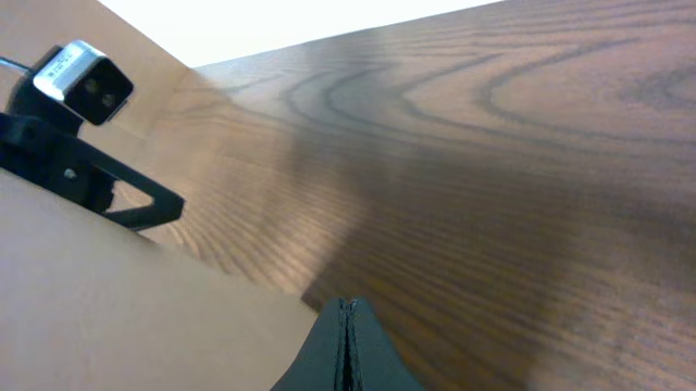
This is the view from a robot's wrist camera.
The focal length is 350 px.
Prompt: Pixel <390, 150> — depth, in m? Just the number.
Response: 0.325

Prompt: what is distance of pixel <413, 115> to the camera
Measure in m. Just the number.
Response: 0.326

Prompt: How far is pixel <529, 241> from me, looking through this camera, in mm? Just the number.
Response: 219

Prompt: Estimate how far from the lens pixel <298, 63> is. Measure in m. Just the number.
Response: 0.515

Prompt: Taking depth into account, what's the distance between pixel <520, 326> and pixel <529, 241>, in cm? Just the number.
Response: 5.1

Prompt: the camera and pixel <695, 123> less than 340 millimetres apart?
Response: yes

